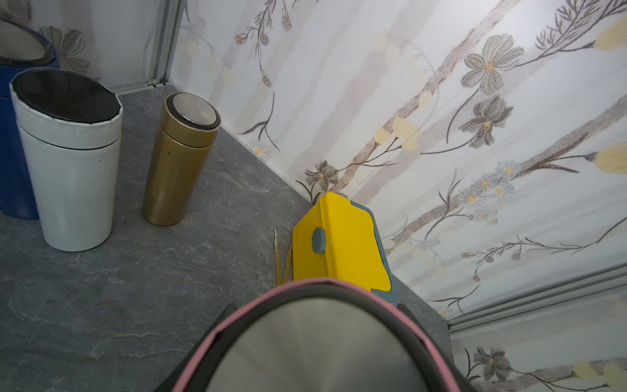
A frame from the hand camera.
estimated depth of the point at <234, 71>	53.4 centimetres.
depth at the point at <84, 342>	25.0 centimetres.
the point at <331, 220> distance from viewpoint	41.0 centimetres.
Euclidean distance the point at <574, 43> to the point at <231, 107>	71.0 centimetres.
